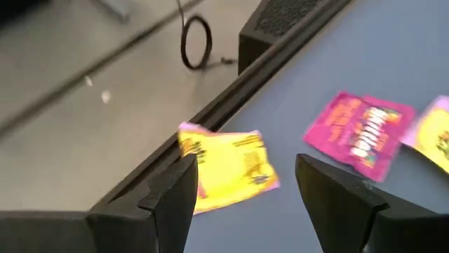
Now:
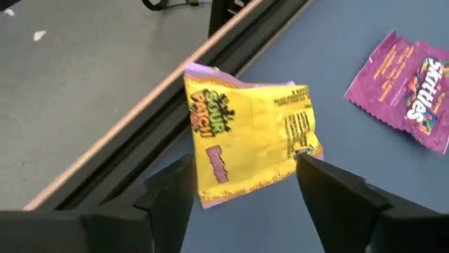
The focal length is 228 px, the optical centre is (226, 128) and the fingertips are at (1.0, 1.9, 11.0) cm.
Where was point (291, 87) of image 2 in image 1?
[246, 134]
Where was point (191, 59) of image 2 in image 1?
[189, 120]
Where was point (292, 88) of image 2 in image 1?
[246, 135]
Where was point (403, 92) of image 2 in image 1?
[348, 134]
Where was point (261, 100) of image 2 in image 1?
[223, 143]
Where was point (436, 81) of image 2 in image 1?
[380, 126]
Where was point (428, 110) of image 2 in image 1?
[372, 148]
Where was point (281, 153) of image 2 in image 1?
[242, 179]
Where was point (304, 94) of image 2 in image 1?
[255, 139]
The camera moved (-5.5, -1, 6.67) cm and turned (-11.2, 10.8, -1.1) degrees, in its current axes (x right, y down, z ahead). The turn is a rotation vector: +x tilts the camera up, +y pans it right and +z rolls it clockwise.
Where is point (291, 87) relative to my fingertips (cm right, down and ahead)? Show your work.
In image 1: (246, 134)
Lens distortion: small
With the camera's turn undone = (246, 134) rotated by (11.2, -10.8, 1.1) degrees = (203, 89)
Shift in x = 203 - 291 = -88 px
Pixels from centre = 203 - 226 = -23 px
Depth = (focal length * move right - pixels from centre * move ahead) / shift = (228 * (-5.5) - (-23) * 6.67) / (-88) = (-1254 - (-153.41)) / (-88) = -1100.59 / (-88) = 12.5 cm
Right of the camera = (x - centre x) * depth / focal length = (291 - 226) * 12.5 / 228 = 3.6 cm
Down from the camera = (y - centre y) * depth / focal length = (87 - 128) * 12.5 / 228 = -2.2 cm
Offset = (right, down, depth) - fingertips = (3.6, -2.2, 12.5) - (1.0, 1.9, 11.0) = (2.6, -4.1, 1.5) cm
Is that point where the fingertips would close? no
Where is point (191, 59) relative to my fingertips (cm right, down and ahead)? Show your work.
In image 1: (189, 120)
Lens distortion: small
With the camera's turn undone = (189, 120) rotated by (11.2, -10.8, 1.1) degrees = (142, 72)
Shift in x = 142 - 191 = -49 px
Pixels from centre = 142 - 226 = -84 px
Depth = (focal length * move right - pixels from centre * move ahead) / shift = (228 * (-5.5) - (-84) * 6.67) / (-49) = (-1254 - (-560.28)) / (-49) = -693.72 / (-49) = 14.2 cm
Right of the camera = (x - centre x) * depth / focal length = (191 - 226) * 14.2 / 228 = -2.2 cm
Down from the camera = (y - centre y) * depth / focal length = (59 - 128) * 14.2 / 228 = -4.3 cm
Offset = (right, down, depth) - fingertips = (-2.2, -4.3, 14.2) - (1.0, 1.9, 11.0) = (-3.2, -6.2, 3.2) cm
Is that point where the fingertips would close? no
